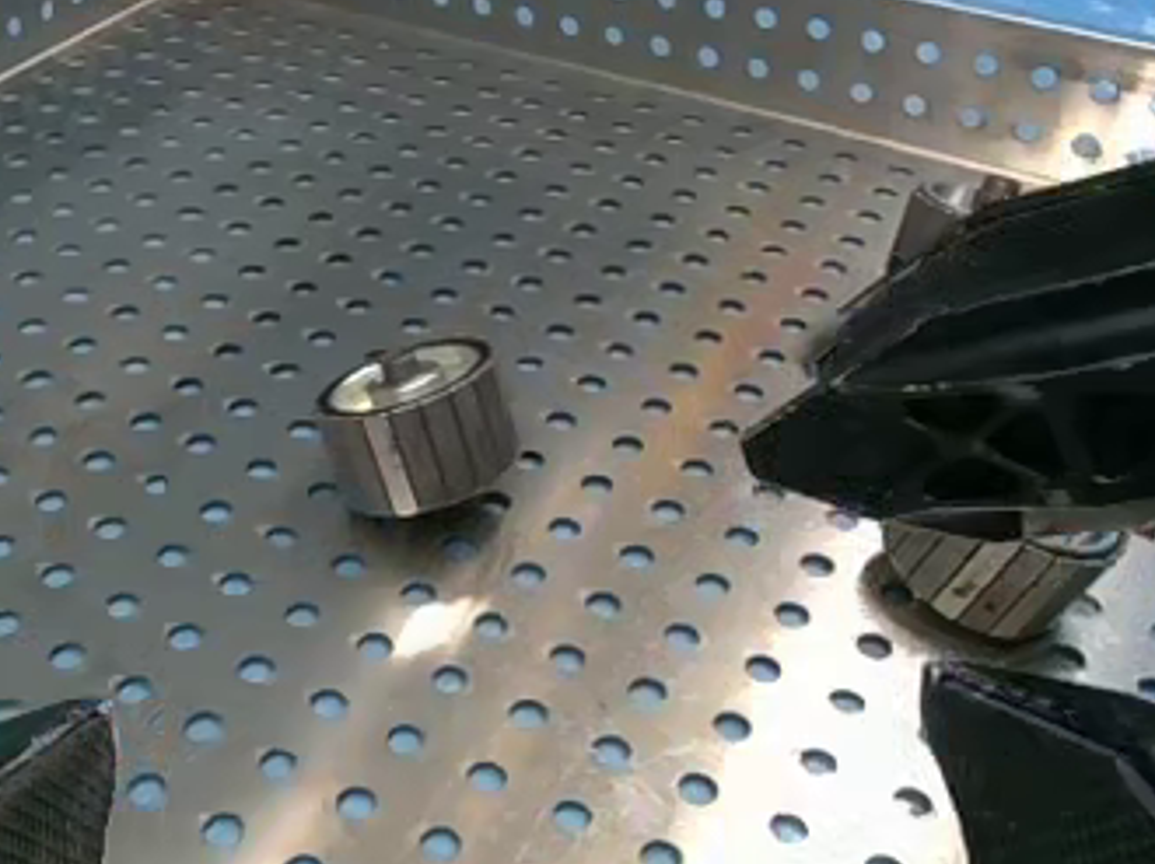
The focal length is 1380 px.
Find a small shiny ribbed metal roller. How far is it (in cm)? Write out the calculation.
Pixel: (425, 442)
Edge pixels: (329, 455), (500, 403)
Size in pixels = √((500 − 329)² + (455 − 403)²) = 179 px
Actual size ≈ 3.3 cm
Distance from the camera = focal length × actual size / size in pixels = 1380 × 3.3 / 179 = 25.4 cm
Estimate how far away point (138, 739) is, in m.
0.230
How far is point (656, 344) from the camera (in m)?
0.313
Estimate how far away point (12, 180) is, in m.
0.374
